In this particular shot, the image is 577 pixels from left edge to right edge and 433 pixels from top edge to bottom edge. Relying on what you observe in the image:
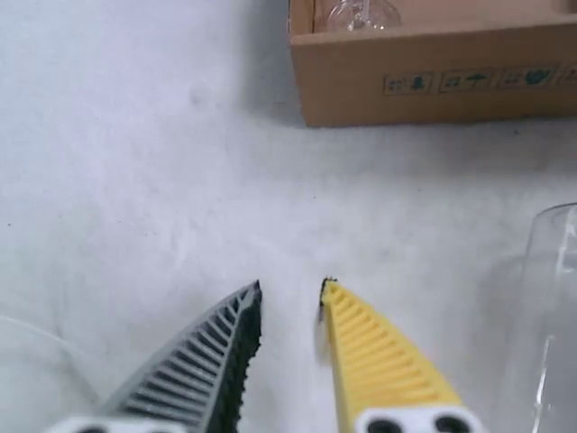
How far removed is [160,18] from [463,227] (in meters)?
0.21

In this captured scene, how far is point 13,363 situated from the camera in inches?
7.06

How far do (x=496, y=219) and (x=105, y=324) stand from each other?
6.69 inches

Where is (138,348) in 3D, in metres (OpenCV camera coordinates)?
(-0.063, 0.054, 0.171)

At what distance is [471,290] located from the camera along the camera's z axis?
15.6 centimetres

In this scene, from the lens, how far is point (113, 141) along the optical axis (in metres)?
0.21

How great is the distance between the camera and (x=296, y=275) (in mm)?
170

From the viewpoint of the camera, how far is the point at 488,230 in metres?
0.16

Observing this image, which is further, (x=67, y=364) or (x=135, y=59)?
(x=135, y=59)

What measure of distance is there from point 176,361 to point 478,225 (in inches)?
5.05

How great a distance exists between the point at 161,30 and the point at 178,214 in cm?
12.4

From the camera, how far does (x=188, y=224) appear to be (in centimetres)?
18.8

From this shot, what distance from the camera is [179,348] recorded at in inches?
3.80

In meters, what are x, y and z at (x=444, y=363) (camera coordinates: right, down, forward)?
(0.056, 0.052, 0.149)

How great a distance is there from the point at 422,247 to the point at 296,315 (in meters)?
0.06

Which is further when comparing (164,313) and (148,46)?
(148,46)

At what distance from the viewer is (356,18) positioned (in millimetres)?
208

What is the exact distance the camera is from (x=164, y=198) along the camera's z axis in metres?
0.20

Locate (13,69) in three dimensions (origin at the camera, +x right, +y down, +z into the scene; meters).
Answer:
(-0.172, -0.093, 0.253)

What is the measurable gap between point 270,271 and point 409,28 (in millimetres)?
106

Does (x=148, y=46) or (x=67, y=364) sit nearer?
(x=67, y=364)
